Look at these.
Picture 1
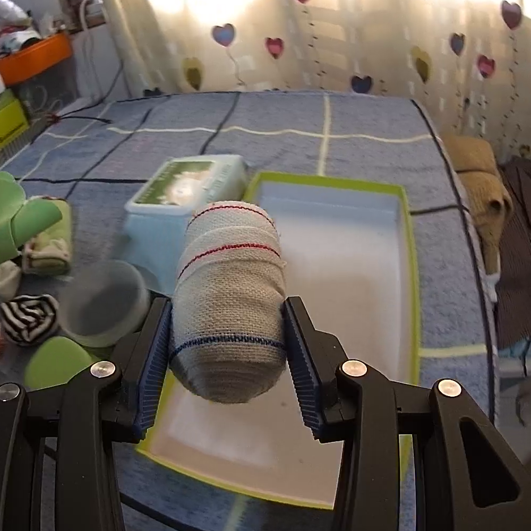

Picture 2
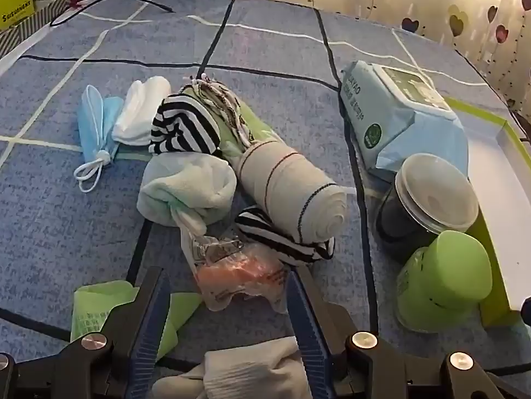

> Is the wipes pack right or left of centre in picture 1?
left
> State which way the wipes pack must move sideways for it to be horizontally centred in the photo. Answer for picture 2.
left
